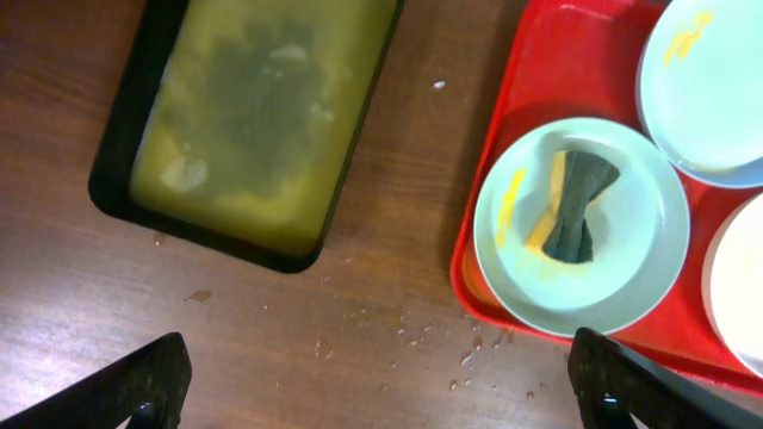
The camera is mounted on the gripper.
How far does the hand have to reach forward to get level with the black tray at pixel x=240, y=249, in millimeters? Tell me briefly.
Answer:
About 208 millimetres along the axis.
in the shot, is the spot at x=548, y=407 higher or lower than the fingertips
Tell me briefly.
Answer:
In the shot, the spot at x=548, y=407 appears lower than the fingertips.
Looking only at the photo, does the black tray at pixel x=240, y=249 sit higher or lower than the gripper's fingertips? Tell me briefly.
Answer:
The black tray at pixel x=240, y=249 is higher in the photo.
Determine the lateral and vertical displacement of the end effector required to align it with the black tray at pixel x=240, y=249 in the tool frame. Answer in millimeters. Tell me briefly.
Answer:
Go 119 millimetres to the left and 96 millimetres down.
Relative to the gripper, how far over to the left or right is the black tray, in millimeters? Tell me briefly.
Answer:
119 millimetres to the left or so.
